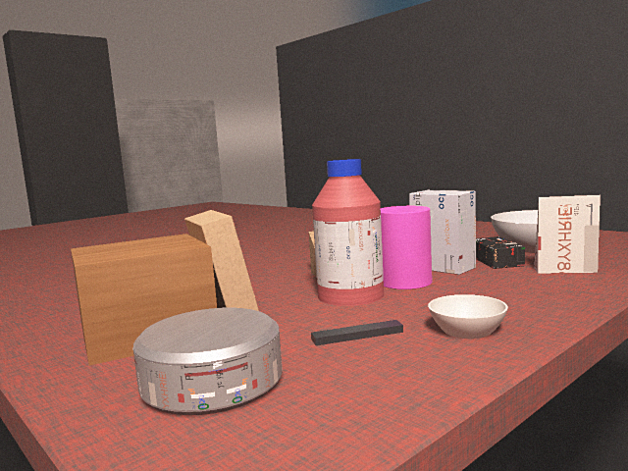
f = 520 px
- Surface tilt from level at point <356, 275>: 90 degrees
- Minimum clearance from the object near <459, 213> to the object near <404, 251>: 0.026 m
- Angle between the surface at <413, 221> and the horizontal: 90 degrees
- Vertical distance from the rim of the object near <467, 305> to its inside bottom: 0.016 m
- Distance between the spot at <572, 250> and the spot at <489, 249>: 0.079 m
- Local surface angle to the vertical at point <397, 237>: 0 degrees
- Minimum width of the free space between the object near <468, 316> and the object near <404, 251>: 0.087 m
